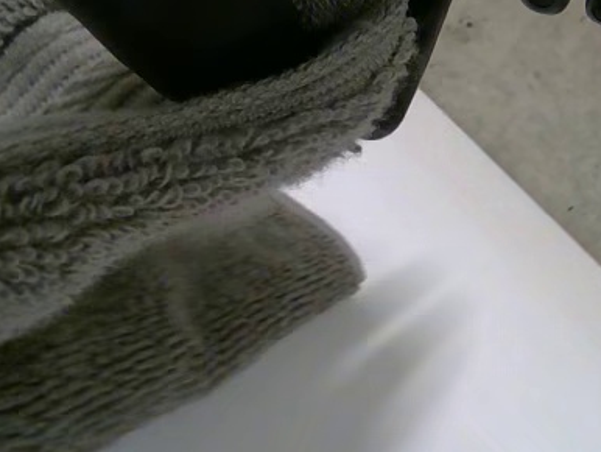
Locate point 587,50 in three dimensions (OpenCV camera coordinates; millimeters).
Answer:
(251, -153, 506)

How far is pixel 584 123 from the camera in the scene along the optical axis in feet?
1.701

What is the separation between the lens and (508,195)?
0.517 metres

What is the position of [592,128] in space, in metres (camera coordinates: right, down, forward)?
(0.258, -0.086, 0.515)

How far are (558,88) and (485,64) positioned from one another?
72mm

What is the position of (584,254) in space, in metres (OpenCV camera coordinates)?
(0.248, 0.026, 0.517)

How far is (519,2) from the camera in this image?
1.741ft

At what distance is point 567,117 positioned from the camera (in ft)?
1.723

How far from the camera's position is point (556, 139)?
21.01 inches

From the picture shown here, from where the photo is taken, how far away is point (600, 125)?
1.678 feet

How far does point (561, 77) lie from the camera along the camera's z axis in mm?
522

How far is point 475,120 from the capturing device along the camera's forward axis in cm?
57.2

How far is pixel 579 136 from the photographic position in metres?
0.522
